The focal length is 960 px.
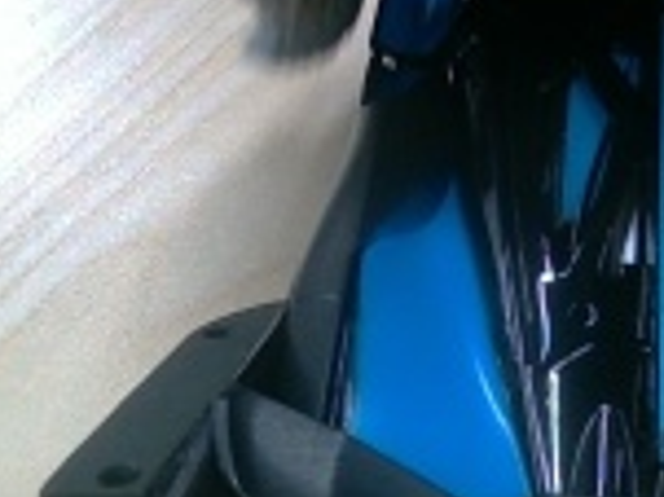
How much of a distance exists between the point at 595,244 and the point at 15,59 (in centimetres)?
10.7

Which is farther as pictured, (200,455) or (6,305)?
(6,305)

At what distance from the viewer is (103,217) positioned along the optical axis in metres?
0.134

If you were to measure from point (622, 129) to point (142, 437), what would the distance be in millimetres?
44

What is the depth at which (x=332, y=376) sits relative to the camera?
7.3 cm

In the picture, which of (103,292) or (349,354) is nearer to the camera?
(349,354)

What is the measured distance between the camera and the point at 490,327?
73 mm

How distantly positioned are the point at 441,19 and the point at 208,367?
0.127ft

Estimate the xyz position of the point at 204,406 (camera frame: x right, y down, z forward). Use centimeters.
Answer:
(-0.9, 1.2, 7.2)

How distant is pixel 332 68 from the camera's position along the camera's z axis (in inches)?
5.62

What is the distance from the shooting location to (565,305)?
72 millimetres

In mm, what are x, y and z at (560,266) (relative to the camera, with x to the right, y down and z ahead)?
(18, 1, 73)

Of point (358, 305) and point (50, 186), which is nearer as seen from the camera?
point (358, 305)

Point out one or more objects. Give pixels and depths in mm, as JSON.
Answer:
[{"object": "blue car", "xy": [661, 305], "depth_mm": 69}]

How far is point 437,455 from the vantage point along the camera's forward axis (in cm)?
6.8

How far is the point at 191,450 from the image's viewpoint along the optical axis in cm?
6.9

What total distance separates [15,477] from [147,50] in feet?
0.216

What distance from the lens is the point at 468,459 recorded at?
0.220 ft
